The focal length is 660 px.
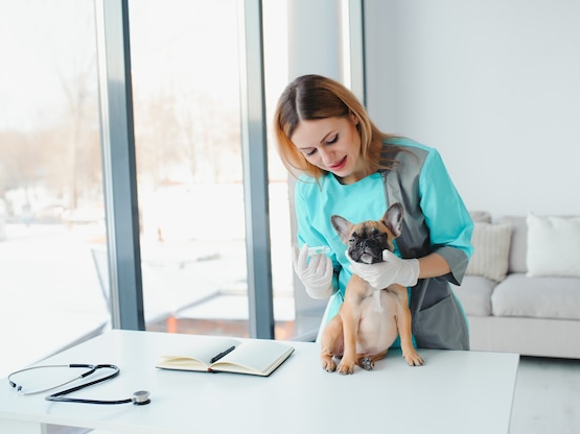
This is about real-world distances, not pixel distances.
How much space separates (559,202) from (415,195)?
3.37 meters

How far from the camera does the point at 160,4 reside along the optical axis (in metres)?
3.00

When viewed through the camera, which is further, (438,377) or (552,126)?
(552,126)

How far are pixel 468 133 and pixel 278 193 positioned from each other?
1734mm

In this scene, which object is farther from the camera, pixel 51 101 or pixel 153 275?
pixel 153 275

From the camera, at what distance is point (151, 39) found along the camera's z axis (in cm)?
295

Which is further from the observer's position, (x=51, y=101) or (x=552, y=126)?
(x=552, y=126)

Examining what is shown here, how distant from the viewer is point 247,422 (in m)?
1.35

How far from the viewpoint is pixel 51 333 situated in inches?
93.2

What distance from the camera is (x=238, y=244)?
3546 millimetres

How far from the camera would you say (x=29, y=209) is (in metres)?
2.27

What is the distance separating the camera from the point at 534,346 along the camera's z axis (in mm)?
3861

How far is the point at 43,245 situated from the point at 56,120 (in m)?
0.45

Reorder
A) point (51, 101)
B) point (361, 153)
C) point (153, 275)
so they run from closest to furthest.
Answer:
point (361, 153) → point (51, 101) → point (153, 275)

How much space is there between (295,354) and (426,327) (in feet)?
1.18

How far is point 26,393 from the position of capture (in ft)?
5.18

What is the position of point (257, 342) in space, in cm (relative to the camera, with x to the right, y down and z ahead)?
(-9, 35, 182)

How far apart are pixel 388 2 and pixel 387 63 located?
0.45 meters

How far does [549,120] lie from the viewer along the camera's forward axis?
4636mm

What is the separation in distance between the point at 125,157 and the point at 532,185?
3238 mm

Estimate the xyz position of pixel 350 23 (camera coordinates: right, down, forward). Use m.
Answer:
(0.44, -1.41, 4.78)

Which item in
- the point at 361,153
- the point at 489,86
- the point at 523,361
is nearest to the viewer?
the point at 361,153

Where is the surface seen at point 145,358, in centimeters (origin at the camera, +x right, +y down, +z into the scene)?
(-40, 39, 182)
